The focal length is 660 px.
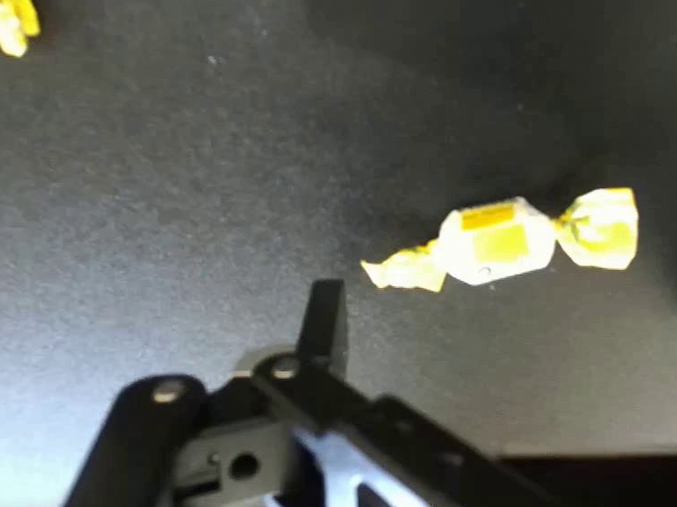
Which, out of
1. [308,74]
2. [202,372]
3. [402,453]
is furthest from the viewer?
[202,372]

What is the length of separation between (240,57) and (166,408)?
0.080 meters

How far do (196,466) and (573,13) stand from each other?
113 mm

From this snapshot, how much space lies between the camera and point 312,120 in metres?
0.153

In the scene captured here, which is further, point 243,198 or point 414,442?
point 243,198

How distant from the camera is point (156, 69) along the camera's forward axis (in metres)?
0.153

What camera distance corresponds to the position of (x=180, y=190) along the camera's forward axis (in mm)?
168

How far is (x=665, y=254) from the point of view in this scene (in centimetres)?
15.5

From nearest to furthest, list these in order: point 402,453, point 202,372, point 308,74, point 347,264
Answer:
point 402,453 < point 308,74 < point 347,264 < point 202,372

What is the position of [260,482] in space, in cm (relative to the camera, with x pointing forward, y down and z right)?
(11.9, 4.0, -1.3)

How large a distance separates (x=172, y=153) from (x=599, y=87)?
10.0 centimetres

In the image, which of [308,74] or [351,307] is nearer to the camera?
[308,74]

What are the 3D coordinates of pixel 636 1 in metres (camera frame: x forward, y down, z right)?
(0.129, -0.052, 0.061)

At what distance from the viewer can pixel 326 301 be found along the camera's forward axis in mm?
144

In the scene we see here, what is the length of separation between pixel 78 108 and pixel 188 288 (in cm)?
5.2

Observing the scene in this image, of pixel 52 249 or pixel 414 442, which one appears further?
pixel 52 249

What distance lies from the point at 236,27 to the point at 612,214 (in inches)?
3.62

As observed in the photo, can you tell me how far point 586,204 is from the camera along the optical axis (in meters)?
0.143

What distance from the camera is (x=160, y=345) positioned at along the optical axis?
0.637 feet

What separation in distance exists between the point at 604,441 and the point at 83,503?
0.149 metres

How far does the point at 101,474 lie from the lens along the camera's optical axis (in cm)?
9.3

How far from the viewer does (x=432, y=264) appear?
157 millimetres

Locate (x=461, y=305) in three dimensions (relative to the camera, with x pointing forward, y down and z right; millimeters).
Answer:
(171, 14, 32)
